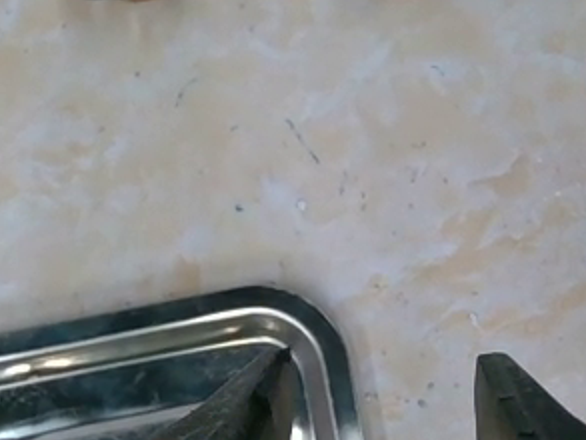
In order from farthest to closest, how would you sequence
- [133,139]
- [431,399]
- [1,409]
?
[133,139]
[1,409]
[431,399]

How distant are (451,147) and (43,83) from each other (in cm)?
17.6

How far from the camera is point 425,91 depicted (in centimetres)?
33.3

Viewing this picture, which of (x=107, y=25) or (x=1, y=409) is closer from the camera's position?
(x=1, y=409)

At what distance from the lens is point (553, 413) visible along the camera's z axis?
0.344 feet

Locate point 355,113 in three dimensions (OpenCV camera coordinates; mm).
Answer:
(27, -45, 334)

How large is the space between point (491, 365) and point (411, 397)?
0.174m

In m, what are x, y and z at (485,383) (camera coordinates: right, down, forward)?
(0.032, 0.027, 0.126)

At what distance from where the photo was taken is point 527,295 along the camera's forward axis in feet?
1.000

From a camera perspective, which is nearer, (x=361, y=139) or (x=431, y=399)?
(x=431, y=399)

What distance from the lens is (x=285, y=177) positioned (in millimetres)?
331

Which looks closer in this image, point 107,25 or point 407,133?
point 407,133

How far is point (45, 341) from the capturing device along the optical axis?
314 mm

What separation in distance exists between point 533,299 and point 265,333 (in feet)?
0.352

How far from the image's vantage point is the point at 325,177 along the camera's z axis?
0.329 m

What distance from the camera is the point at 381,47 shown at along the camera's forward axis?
13.43 inches

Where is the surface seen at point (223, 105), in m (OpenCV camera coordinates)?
(-0.029, -0.048, 0.343)

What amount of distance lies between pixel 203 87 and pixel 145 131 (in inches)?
1.21

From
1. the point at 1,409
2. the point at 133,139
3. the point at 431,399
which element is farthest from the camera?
the point at 133,139

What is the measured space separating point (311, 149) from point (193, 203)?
0.053 m

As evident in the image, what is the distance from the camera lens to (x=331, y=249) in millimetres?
320

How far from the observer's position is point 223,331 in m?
0.311

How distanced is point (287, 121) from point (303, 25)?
0.045 m
